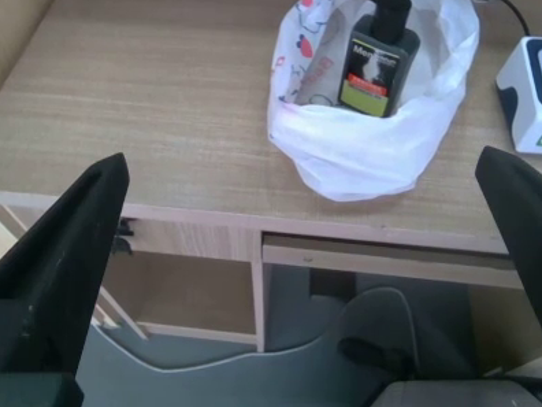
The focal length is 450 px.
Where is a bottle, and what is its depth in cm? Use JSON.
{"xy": [385, 44], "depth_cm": 42.8}
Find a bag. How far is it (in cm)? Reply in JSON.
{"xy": [360, 155], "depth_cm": 40.2}
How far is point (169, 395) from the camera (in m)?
1.007
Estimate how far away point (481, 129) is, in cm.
50.4
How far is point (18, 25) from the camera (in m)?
0.568
